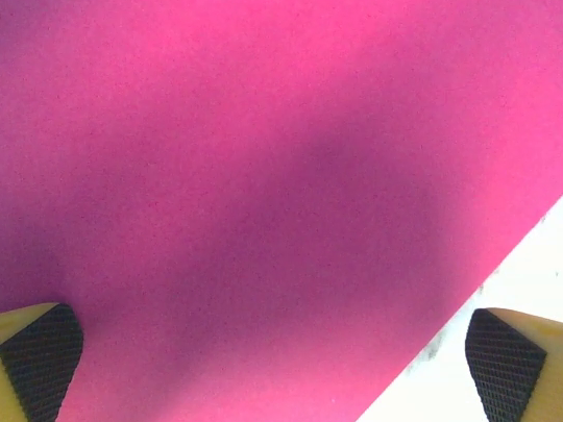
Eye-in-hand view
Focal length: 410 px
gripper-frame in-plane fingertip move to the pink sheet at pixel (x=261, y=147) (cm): 0.3 to the left and 3.5 up
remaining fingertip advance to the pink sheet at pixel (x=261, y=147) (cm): 2.2
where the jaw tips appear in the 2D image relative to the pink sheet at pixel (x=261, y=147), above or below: below
